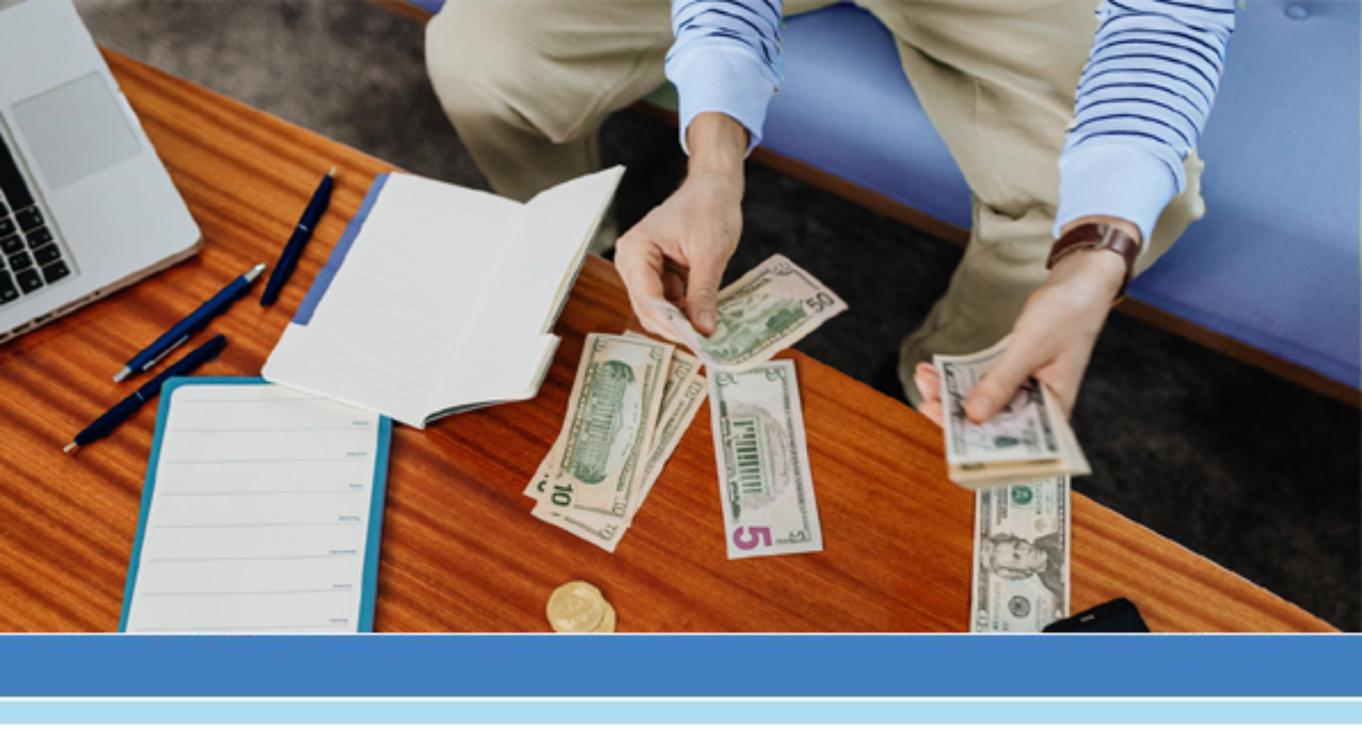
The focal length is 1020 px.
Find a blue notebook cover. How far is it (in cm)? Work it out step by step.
Position in the image: (371, 512)
Endpoints: (147, 467), (380, 521)
Span in pixels = sqrt((380 - 147)**2 + (521 - 467)**2) = 239 px
True span ~ 16.4 cm
Depth = focal length * true span / span in pixels = 1020 * 16.4 / 239 = 70.0 cm
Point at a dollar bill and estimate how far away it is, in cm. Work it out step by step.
Position in the image: (657, 458)
Endpoints: (563, 528), (700, 373)
Span in pixels = sqrt((700 - 563)**2 + (528 - 373)**2) = 207 px
True span ~ 15.4 cm
Depth = focal length * true span / span in pixels = 1020 * 15.4 / 207 = 75.9 cm
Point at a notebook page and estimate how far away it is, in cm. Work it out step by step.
Position in the image: (257, 515)
Endpoints: (197, 631), (316, 398)
Span in pixels = sqrt((316 - 197)**2 + (631 - 398)**2) = 262 px
True span ~ 18.3 cm
Depth = focal length * true span / span in pixels = 1020 * 18.3 / 262 = 71.2 cm
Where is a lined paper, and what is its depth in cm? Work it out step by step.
Position in the image: (446, 298)
Endpoints: (286, 384), (620, 174)
Span in pixels = sqrt((620 - 286)**2 + (384 - 174)**2) = 395 px
True span ~ 29.9 cm
Depth = focal length * true span / span in pixels = 1020 * 29.9 / 395 = 77.2 cm
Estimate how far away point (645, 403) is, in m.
0.76
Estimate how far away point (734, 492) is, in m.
0.73
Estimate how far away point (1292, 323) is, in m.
1.06
